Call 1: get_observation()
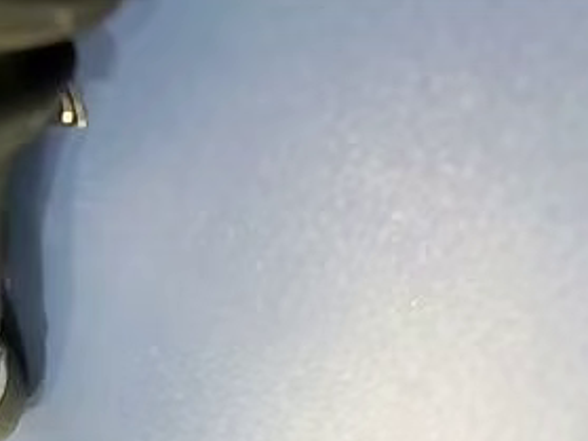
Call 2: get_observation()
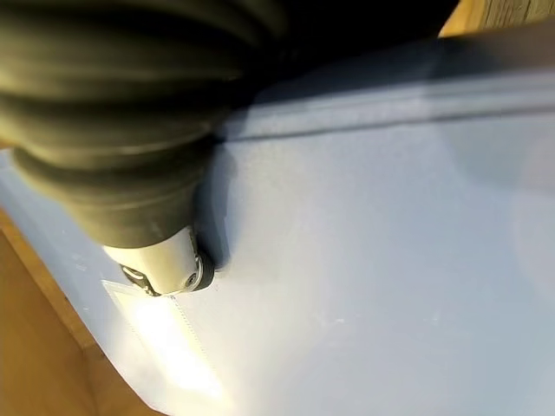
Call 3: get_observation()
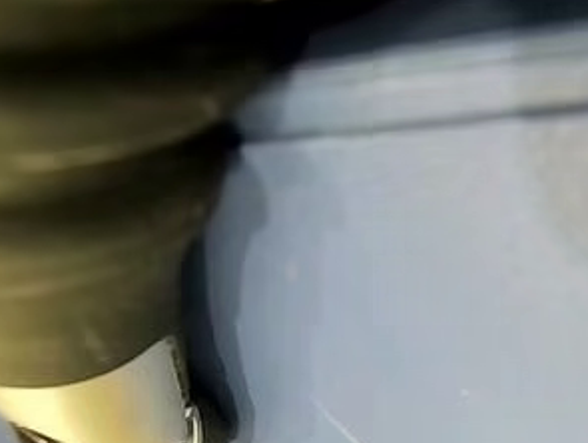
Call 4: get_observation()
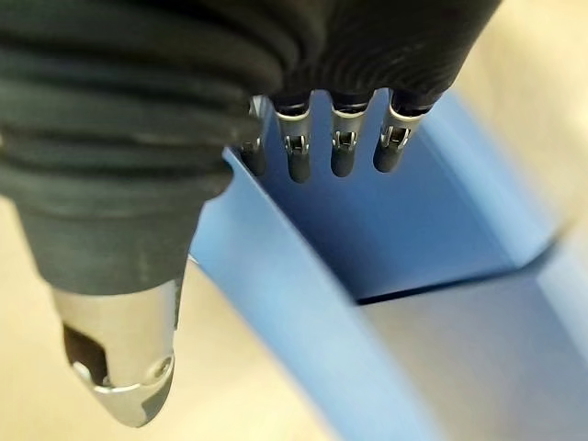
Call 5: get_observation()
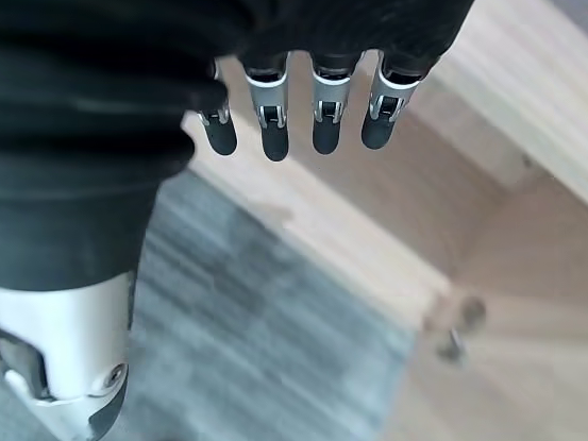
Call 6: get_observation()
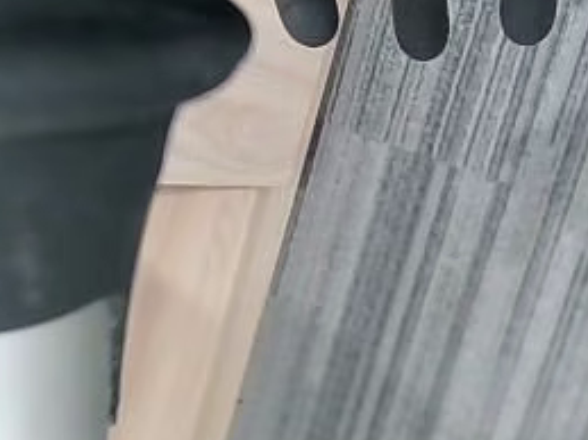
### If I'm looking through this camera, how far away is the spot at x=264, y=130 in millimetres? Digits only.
647

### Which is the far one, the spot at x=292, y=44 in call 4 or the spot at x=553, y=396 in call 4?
spot at x=553, y=396 in call 4

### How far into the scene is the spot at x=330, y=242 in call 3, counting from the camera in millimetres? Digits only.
75

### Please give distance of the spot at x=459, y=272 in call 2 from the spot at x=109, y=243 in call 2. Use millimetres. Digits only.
89

